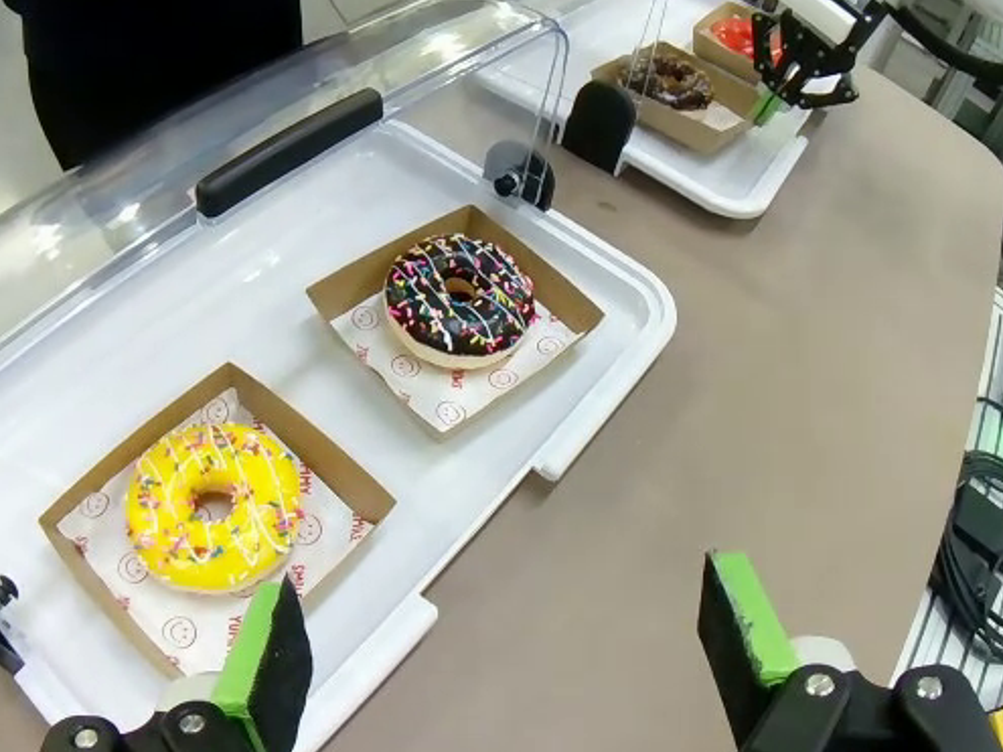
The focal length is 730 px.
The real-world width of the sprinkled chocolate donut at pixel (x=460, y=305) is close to 0.088 m.
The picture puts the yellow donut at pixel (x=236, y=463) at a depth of 0.358 m.
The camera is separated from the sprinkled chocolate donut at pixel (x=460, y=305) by 0.441 m.
